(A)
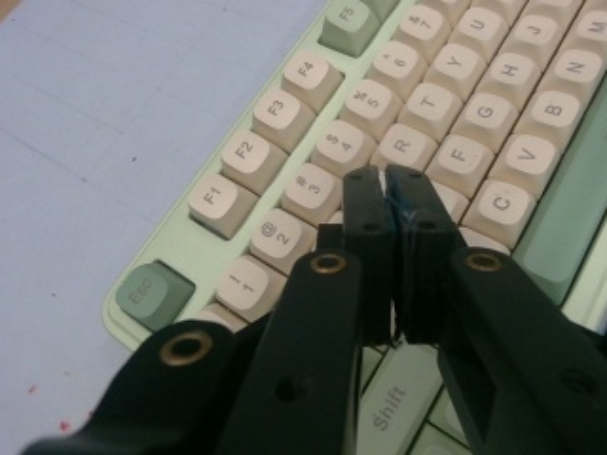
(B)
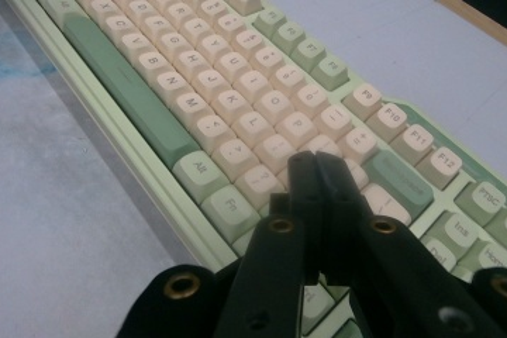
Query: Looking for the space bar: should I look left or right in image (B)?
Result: Left
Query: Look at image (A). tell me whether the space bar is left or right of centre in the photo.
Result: Right
